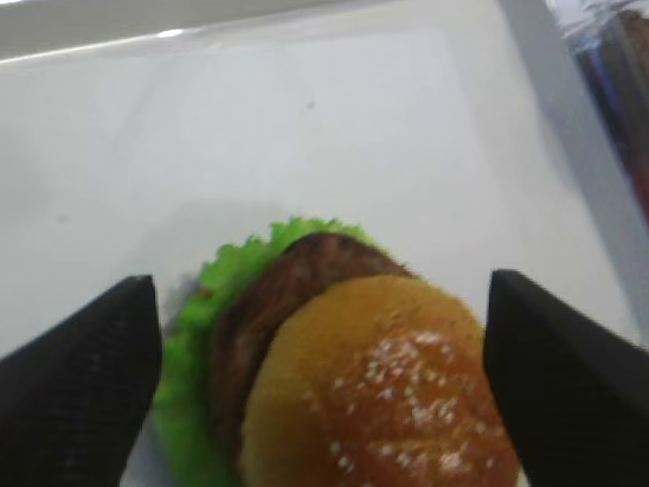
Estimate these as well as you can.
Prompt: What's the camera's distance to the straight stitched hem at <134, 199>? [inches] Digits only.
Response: not visible

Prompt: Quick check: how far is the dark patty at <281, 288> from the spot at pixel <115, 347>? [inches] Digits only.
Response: 3.3

